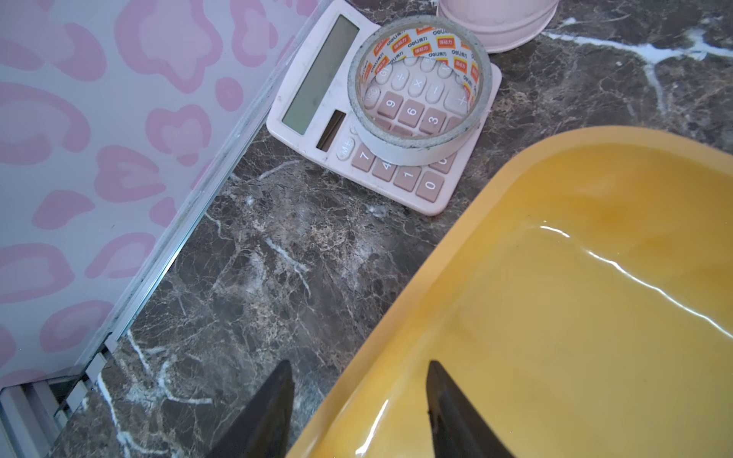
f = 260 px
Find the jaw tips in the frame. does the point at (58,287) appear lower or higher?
Higher
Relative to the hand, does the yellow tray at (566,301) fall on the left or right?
Right
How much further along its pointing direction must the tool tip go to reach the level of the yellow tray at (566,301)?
Roughly 5.3cm
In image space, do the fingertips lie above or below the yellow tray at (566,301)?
Below
